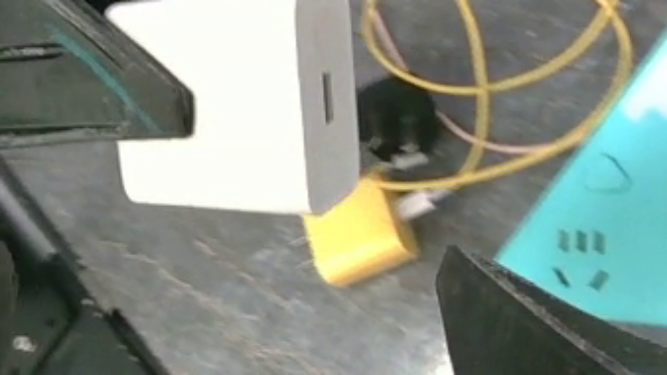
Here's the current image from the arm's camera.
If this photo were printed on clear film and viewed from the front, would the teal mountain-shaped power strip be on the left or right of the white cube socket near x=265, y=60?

right

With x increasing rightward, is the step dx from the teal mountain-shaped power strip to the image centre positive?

no

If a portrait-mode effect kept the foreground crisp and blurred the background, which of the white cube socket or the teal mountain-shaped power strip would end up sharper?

the white cube socket

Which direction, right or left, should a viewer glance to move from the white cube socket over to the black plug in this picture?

right

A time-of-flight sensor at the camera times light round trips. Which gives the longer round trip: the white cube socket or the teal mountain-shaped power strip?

the teal mountain-shaped power strip

